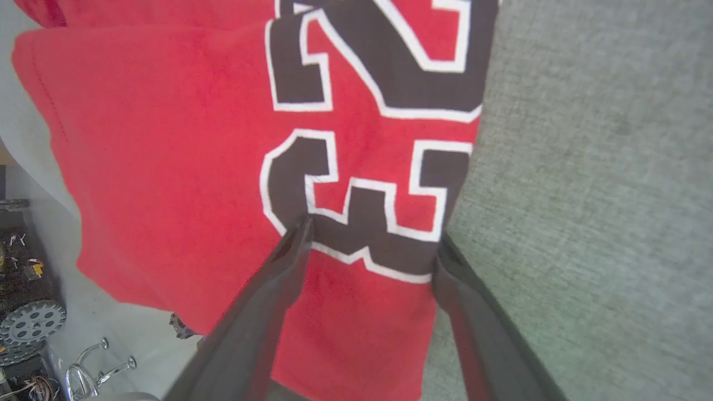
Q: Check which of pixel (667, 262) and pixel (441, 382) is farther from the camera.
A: pixel (441, 382)
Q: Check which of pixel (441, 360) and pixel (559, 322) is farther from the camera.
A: pixel (441, 360)
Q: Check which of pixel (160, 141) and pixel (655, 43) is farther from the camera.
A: pixel (160, 141)
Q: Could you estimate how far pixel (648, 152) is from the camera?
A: 2.7in
